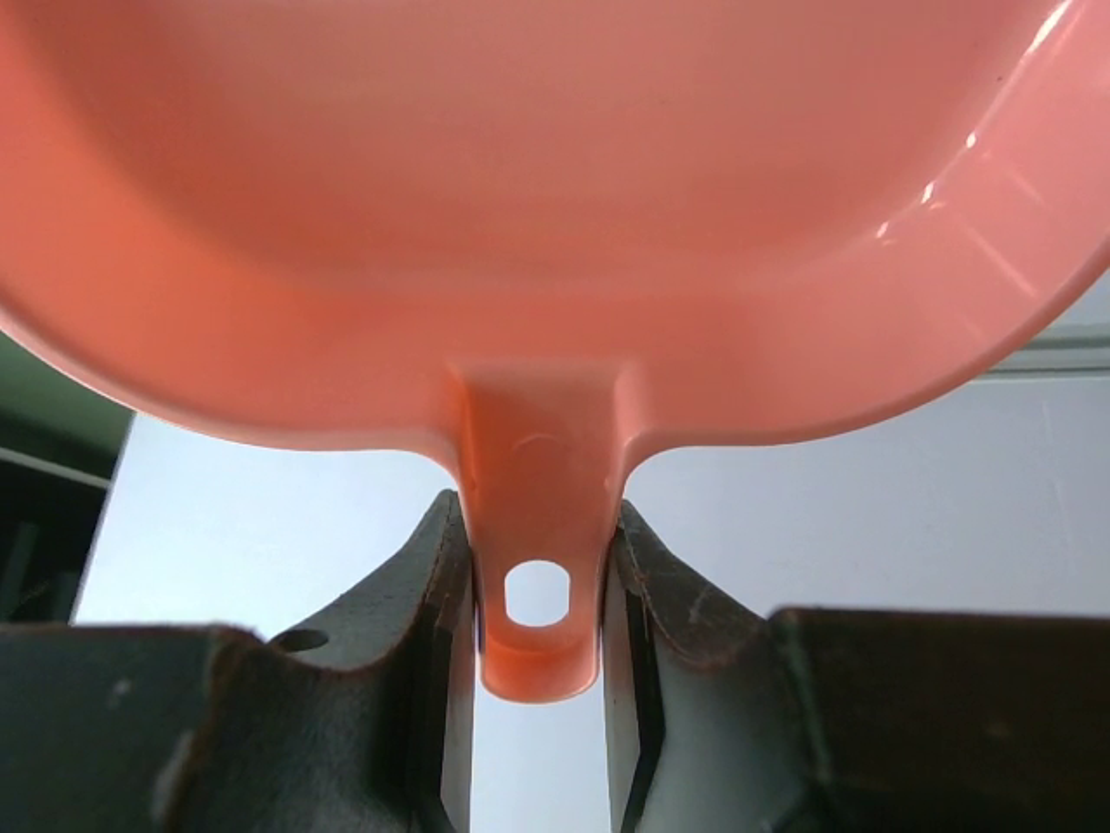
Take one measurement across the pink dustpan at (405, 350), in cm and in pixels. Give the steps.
Real span ~ 12.4 cm
Edges: (37, 350), (1006, 350)
Span in pixels = 1006 - 37 = 969 px
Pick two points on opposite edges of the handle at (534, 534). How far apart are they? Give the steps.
Real span ~ 2.4 cm
Edges: (470, 536), (612, 533)
Span in pixels = sqrt((612 - 470)**2 + (536 - 533)**2) = 142 px
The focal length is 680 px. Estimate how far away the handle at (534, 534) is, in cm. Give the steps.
Distance = focal length * real span / span in pixels = 680 * 2.4 / 142 = 11.5 cm
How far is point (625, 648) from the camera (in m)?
0.094
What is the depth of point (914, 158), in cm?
9.5
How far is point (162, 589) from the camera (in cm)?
59.7
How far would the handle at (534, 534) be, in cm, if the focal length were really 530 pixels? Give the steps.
Distance = focal length * real span / span in pixels = 530 * 2.4 / 142 = 9.0 cm
